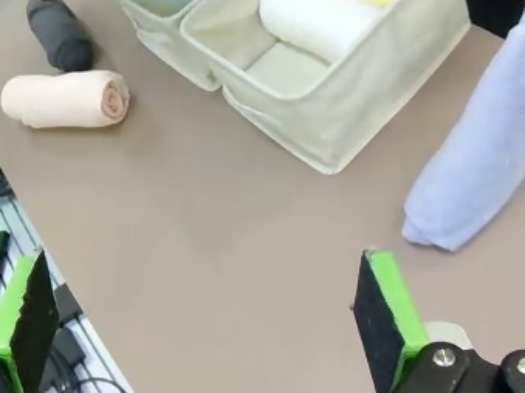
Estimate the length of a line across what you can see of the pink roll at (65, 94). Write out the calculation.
Actual size ~ 7.5 cm
Edge pixels: (65, 75), (65, 126)
Size in pixels = 126 - 75 = 51 px
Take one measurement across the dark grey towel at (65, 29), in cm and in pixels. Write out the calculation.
Actual size ~ 7.5 cm
Edge pixels: (42, 43), (81, 21)
Size in pixels = sqrt((81 - 42)**2 + (43 - 21)**2) = 45 px
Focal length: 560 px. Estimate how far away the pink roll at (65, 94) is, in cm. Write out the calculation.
Distance from the camera = focal length * actual size / size in pixels = 560 * 7.5 / 51 = 82.4 cm
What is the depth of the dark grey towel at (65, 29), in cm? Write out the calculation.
Distance from the camera = focal length * actual size / size in pixels = 560 * 7.5 / 45 = 93.3 cm
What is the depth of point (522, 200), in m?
0.504
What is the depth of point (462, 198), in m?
0.482
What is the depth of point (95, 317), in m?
0.646
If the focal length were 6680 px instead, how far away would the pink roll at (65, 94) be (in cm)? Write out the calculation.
Distance from the camera = focal length * actual size / size in pixels = 6680 * 7.5 / 51 = 982.4 cm
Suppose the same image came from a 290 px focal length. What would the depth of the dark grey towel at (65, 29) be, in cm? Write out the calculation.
Distance from the camera = focal length * actual size / size in pixels = 290 * 7.5 / 45 = 48.3 cm
